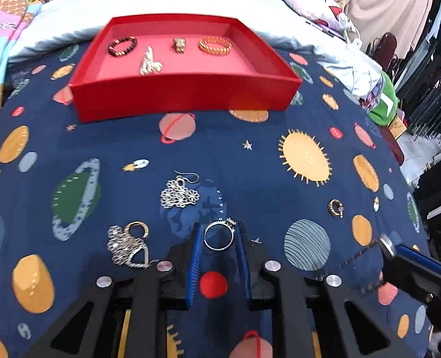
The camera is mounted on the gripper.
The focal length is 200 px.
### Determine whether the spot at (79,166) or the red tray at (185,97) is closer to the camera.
The spot at (79,166).

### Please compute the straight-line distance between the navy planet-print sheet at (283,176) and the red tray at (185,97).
About 4.8 in.

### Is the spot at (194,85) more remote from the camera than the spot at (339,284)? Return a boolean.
True

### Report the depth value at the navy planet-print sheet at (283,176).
About 7.4 in.

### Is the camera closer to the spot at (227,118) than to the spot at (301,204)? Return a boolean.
False

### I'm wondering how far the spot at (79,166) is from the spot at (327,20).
About 45.3 in.

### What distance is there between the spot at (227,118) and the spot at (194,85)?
About 2.1 in.

